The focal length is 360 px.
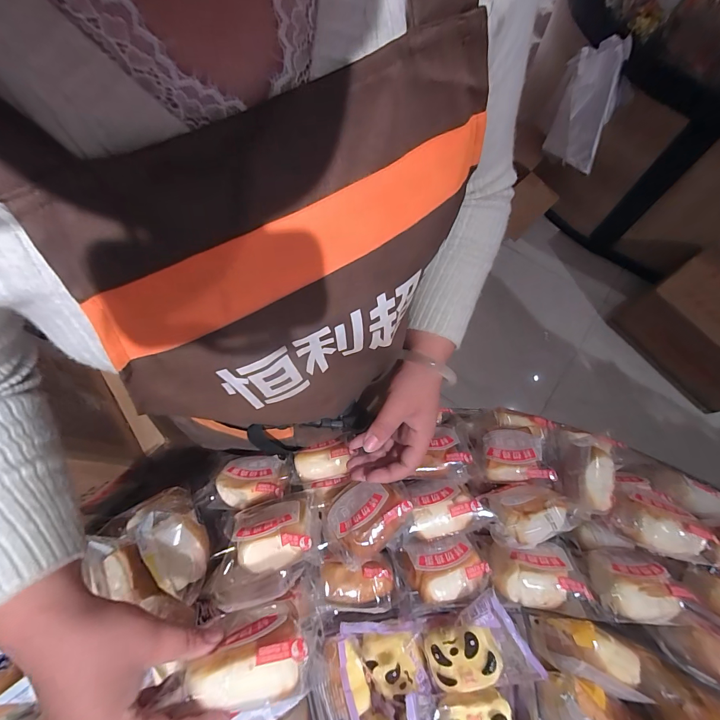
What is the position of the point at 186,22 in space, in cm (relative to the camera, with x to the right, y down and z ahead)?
(-7.4, -14.4, 15.2)

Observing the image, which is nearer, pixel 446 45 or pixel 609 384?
pixel 446 45

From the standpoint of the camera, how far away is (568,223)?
58.87 inches

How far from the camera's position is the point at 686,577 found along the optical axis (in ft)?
1.442

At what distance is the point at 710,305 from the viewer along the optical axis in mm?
1223

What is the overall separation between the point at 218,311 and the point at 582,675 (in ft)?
1.624

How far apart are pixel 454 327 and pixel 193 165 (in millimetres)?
290

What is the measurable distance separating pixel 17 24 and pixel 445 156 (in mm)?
201

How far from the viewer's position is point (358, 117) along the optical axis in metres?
0.193

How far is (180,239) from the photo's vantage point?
0.182 m

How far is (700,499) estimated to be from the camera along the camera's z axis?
495 millimetres

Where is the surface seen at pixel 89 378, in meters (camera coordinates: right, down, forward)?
(-0.637, 0.043, 0.839)

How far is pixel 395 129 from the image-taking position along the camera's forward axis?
20.5 centimetres

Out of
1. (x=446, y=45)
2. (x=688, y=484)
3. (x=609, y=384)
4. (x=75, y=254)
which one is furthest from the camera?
(x=609, y=384)

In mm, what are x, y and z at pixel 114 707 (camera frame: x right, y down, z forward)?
(-158, 223, 229)

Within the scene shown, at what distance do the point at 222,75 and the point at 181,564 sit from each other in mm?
461

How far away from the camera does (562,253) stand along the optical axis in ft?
5.123

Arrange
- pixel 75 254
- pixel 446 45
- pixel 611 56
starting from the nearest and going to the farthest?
pixel 75 254 < pixel 446 45 < pixel 611 56

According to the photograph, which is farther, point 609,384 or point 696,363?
point 609,384

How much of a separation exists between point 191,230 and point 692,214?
1.603 m

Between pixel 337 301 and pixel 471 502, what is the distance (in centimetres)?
33.4

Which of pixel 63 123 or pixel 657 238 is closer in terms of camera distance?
pixel 63 123

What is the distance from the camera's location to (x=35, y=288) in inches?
7.07
